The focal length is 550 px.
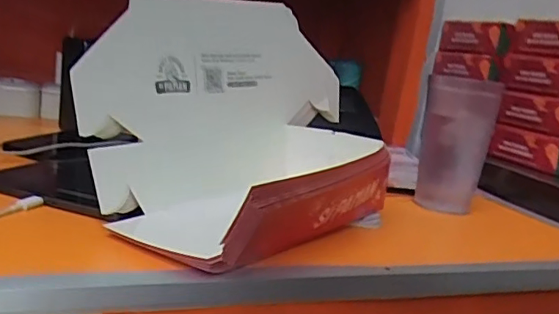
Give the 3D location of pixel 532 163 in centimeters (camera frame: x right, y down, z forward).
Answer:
(46.3, 1.3, 101.6)

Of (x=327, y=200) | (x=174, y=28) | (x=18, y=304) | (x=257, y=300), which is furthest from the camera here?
(x=174, y=28)

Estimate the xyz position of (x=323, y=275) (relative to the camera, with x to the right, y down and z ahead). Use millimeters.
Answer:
(32, 85, 396)

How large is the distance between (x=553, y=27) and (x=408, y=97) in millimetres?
372

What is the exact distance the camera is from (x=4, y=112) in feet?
2.311

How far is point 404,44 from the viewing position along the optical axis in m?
0.907

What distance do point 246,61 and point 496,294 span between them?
31.0 centimetres

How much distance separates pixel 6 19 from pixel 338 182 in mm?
436

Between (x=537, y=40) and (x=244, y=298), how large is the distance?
95.3 centimetres

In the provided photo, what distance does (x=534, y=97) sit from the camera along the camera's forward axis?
102.9 centimetres

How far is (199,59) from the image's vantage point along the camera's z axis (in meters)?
0.497

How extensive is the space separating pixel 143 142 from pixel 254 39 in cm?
19.1

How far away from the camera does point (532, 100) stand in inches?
40.56

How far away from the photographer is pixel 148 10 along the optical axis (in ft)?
1.766

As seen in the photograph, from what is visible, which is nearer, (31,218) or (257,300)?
(257,300)

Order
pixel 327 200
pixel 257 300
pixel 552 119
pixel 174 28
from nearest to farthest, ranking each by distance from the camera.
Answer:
pixel 257 300, pixel 327 200, pixel 174 28, pixel 552 119

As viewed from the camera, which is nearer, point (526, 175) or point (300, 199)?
point (300, 199)

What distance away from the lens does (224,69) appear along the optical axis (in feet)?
1.738

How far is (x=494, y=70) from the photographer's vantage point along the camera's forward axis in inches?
45.12

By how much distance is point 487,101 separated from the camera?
618 millimetres

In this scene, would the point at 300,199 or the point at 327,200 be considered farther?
the point at 327,200

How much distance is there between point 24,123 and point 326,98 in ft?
1.250

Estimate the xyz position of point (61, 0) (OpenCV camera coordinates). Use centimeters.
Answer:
(-20.8, -15.0, 53.0)
